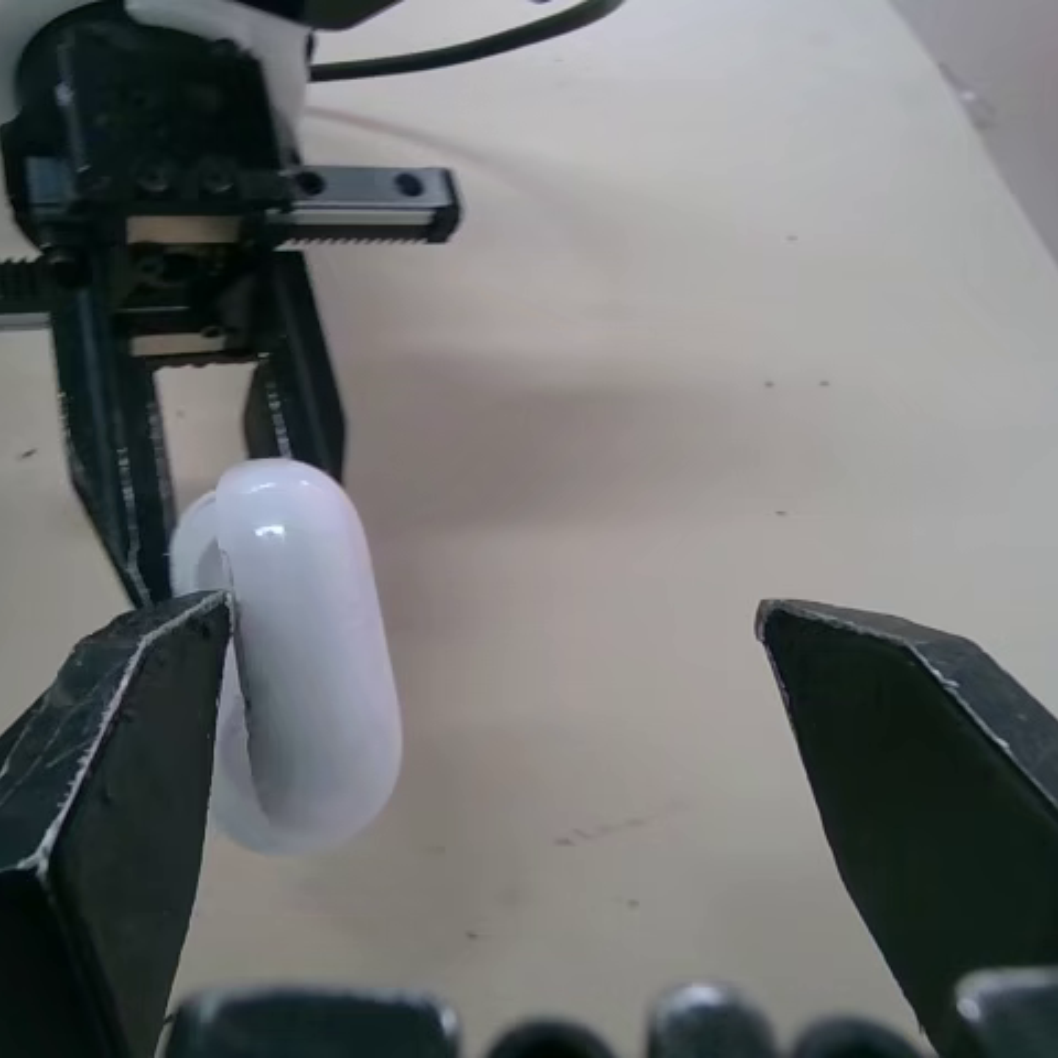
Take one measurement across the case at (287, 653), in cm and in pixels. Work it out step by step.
Real size ≈ 5.1 cm
Edge pixels: (255, 462), (320, 849)
Apparent size = √((320 − 255)² + (849 − 462)²) = 392 px
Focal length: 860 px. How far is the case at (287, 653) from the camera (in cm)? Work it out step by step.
Distance from the camera = focal length × real size / apparent size = 860 × 5.1 / 392 = 11.2 cm
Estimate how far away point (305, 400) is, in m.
0.147
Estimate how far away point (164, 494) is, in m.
0.135
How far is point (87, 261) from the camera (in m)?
0.146
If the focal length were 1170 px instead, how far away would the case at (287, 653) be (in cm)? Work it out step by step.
Distance from the camera = focal length × real size / apparent size = 1170 × 5.1 / 392 = 15.2 cm
